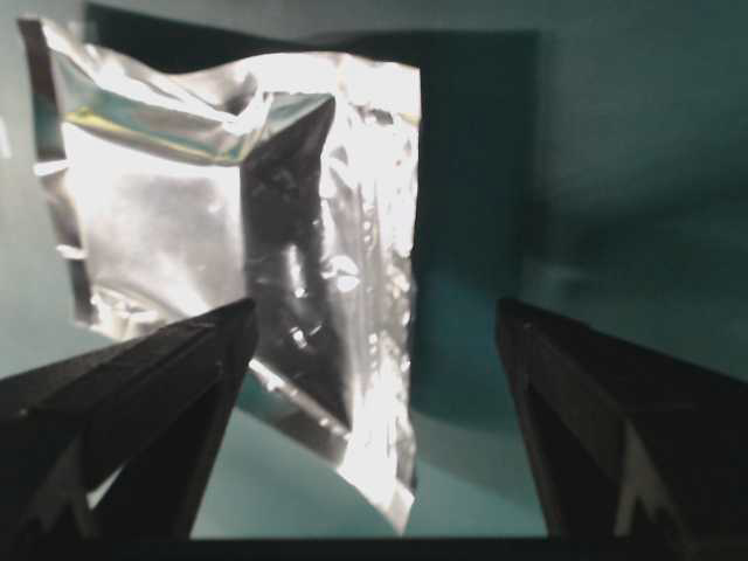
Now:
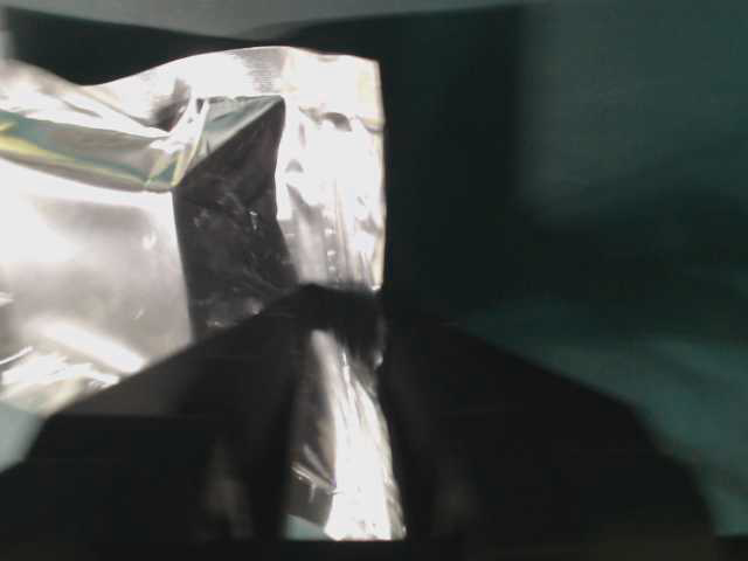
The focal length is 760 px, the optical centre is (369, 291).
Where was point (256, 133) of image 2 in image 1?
[310, 123]
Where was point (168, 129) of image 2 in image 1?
[237, 114]
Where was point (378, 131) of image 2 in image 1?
[415, 126]
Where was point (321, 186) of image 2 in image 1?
[364, 170]
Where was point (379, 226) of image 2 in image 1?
[410, 204]
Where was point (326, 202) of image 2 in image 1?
[363, 184]
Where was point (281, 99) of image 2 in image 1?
[332, 97]
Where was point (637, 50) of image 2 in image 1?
[631, 70]
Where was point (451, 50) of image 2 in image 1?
[480, 62]
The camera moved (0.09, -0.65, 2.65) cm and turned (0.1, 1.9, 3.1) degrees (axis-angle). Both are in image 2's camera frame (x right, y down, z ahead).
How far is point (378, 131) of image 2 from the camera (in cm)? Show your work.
Match in image 1: (415, 126)
Lens distortion: small
Without the rotation = (415, 126) rotated by (-0.1, -1.9, -3.1) degrees = (381, 126)
Disparity in y = 126 - 131 = -5 px, too small to triangulate
Estimated depth ~ 16.4 cm
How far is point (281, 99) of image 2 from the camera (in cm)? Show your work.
Match in image 1: (332, 97)
Lens distortion: small
Without the rotation = (332, 97) rotated by (-0.1, -1.9, -3.1) degrees = (296, 101)
Disparity in x = 296 - 281 = 15 px
Pixels from centre = 296 - 369 = -73 px
Depth = (focal length * move right - pixels from centre * move ahead) / disparity = (760 * 0.09 - (-73) * 2.65) / 15 = (68.4 - (-193.45)) / 15 = 261.85 / 15 = 17.5 cm
